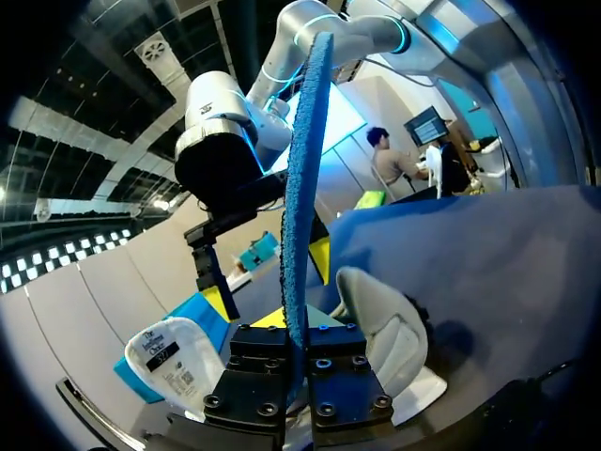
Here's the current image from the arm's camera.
I'm wondering how far the insole at (301, 188) is from the surface at (276, 232). No need to be exact.

Around 2228 millimetres

What's the camera's distance to the surface at (331, 128)? No need to be exact.

Around 1640 millimetres

For this image, is the insole at (301, 188) less than 91 millimetres away from the camera? Return a boolean.

True

Give an estimate of the distance between the surface at (263, 384) and the surface at (354, 362). No need to be exact.

Around 35 millimetres

Where along the depth axis is the surface at (276, 232), counting from the camera? No need to be exact.

Around 2275 millimetres

Determine the distance from the surface at (351, 205) to the surface at (331, 128). No need to be exact.

Around 855 millimetres

how far away is the surface at (175, 86) from the camera in this shot
No need to be exact.

Around 3495 millimetres

From the camera, how far is the surface at (351, 205)? No need to be exact.

Around 2105 millimetres

